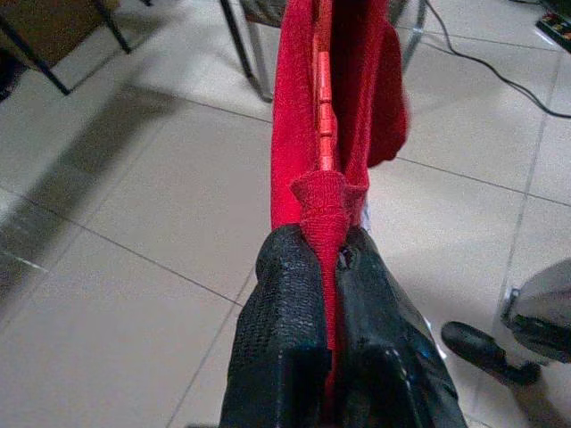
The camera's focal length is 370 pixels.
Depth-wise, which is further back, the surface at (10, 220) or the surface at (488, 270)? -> the surface at (10, 220)
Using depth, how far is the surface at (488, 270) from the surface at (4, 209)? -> approx. 139.6 centimetres
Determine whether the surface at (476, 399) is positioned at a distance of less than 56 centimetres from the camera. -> no
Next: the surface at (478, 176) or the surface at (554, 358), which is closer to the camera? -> the surface at (554, 358)
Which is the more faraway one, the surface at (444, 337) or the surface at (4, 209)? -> the surface at (4, 209)
